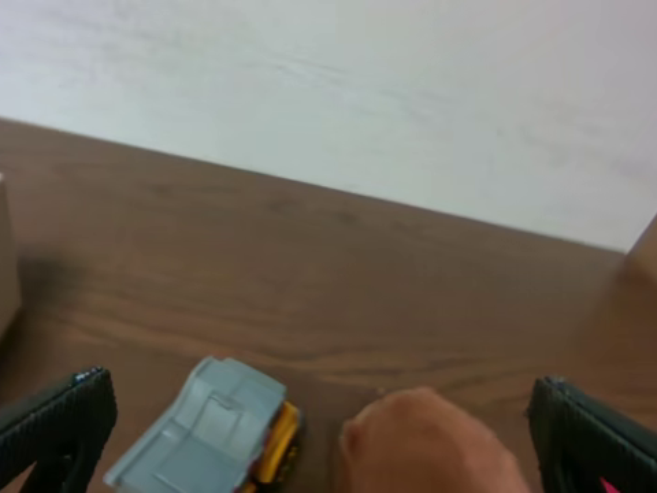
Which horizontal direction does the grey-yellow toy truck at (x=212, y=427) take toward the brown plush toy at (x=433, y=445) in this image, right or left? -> right
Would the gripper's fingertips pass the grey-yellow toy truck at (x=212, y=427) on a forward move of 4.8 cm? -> no
